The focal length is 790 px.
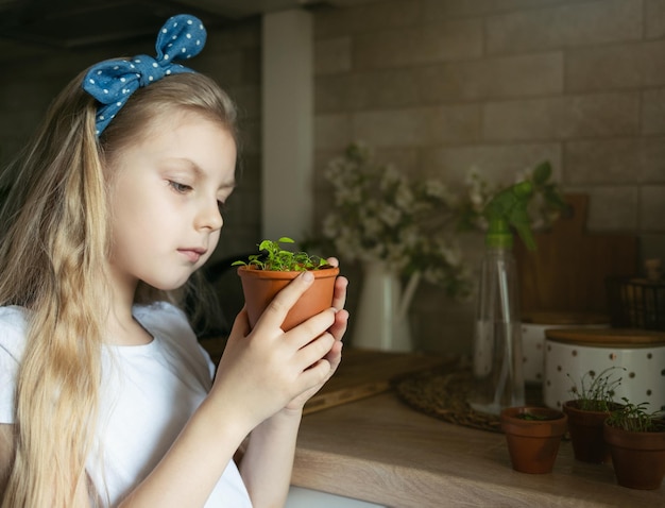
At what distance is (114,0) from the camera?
1.44 m

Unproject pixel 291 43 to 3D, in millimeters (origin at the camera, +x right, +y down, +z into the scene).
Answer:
(-94, -483, 1812)

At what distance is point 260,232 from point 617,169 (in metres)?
0.84

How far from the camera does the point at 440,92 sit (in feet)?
5.56

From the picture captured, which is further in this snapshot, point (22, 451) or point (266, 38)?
point (266, 38)

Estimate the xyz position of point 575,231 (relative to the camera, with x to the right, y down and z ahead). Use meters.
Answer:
(0.46, -0.04, 1.51)

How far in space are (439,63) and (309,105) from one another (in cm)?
34

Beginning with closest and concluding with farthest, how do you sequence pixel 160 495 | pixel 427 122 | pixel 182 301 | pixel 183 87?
1. pixel 160 495
2. pixel 183 87
3. pixel 182 301
4. pixel 427 122

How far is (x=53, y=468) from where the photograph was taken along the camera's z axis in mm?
825

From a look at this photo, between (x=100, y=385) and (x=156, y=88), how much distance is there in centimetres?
36

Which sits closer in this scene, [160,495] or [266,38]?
[160,495]

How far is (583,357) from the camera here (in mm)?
1084

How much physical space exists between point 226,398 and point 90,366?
168 mm

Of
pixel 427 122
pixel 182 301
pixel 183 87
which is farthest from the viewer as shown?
pixel 427 122

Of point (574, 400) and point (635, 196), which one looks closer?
point (574, 400)

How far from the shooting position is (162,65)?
3.30 ft

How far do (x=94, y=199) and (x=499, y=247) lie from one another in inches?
23.7

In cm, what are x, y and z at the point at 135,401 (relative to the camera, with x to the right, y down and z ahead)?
(-24, 18, 95)

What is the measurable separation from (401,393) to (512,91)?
69 centimetres

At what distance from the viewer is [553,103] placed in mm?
1554

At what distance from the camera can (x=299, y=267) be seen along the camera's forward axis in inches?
33.2

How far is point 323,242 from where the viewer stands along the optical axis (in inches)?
71.1

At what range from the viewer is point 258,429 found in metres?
1.03
